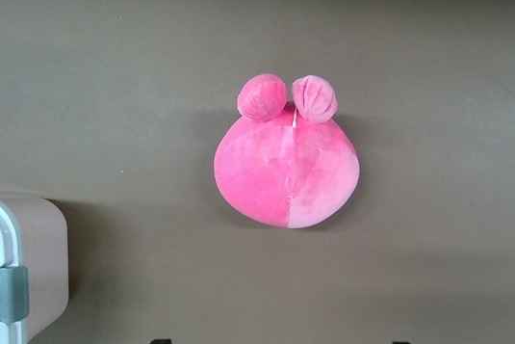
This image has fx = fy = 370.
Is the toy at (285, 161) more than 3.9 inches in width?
Yep
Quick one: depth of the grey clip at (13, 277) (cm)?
43
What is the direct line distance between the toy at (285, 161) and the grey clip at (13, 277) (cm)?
34
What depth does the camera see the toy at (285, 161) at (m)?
0.43
